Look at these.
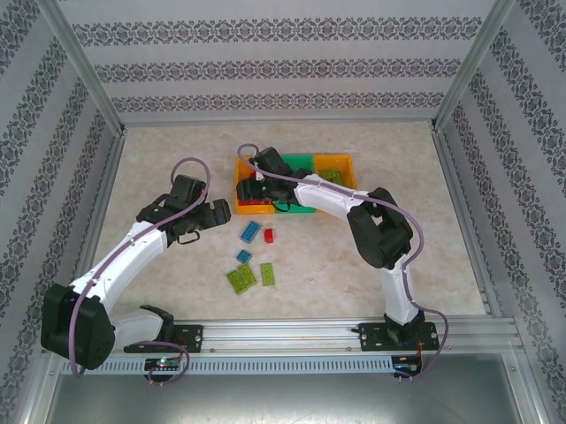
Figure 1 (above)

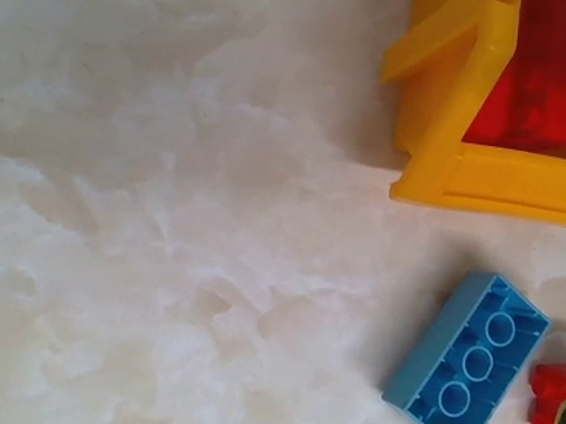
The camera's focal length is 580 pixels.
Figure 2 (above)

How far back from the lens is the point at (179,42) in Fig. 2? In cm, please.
approximately 21.7 centimeters
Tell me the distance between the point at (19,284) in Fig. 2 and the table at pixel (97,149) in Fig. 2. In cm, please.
approximately 5.4 centimeters
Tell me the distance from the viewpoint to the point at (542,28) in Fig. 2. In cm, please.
approximately 22.1 centimeters
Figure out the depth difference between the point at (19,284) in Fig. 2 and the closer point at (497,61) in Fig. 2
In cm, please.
approximately 2.9 centimeters
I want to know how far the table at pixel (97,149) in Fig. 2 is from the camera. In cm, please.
approximately 20.5 centimeters
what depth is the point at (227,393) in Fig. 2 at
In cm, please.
approximately 21.2 centimeters
